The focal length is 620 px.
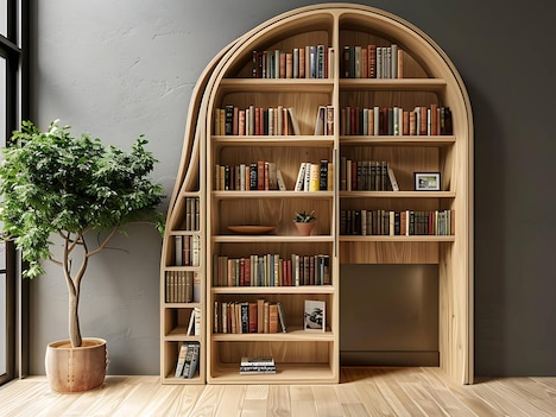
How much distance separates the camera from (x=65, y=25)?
425 centimetres

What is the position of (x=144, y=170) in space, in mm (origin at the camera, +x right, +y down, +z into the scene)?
(-837, -238, 3853)

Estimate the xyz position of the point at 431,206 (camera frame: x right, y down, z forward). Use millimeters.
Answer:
(1085, -17, 4356)

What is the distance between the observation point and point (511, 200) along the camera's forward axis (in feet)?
13.9

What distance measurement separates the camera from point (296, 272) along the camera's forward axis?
403 cm

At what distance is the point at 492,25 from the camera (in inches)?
167

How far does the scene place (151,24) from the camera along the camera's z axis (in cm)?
425

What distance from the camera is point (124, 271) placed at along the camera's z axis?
13.8 ft

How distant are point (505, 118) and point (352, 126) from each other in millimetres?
1078

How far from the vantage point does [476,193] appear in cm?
422

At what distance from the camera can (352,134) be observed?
4090 mm

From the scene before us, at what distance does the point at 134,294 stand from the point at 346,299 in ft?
4.81

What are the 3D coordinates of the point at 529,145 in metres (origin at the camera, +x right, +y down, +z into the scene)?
(1.72, -0.43, 4.24)

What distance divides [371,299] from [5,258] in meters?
2.48

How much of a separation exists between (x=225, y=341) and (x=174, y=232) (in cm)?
87

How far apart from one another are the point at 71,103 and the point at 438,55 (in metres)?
2.49

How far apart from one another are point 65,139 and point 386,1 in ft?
7.66

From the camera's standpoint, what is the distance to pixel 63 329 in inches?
166
